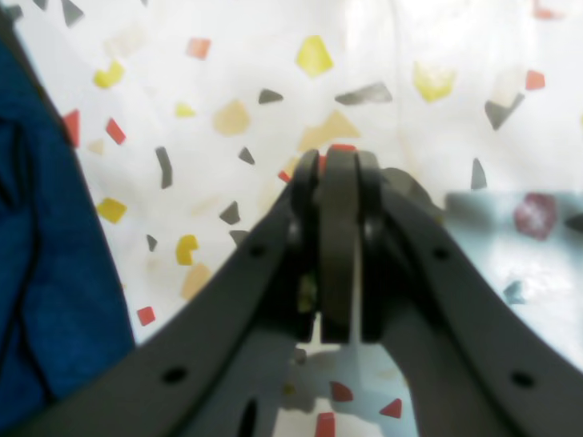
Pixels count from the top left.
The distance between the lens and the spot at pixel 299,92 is 140 mm.
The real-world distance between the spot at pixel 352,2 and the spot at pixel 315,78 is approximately 24 mm.
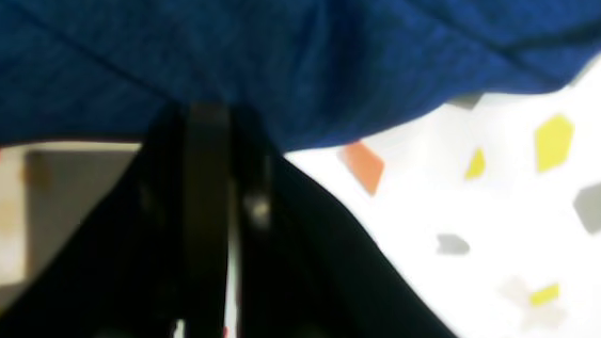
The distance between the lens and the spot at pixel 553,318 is 169 mm.
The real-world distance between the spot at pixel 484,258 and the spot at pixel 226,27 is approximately 91 mm.
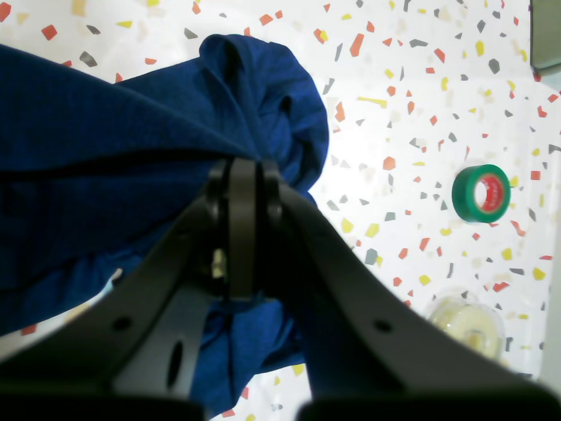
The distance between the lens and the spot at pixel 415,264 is 304 mm.
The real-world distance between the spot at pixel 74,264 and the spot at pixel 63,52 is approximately 137 mm.
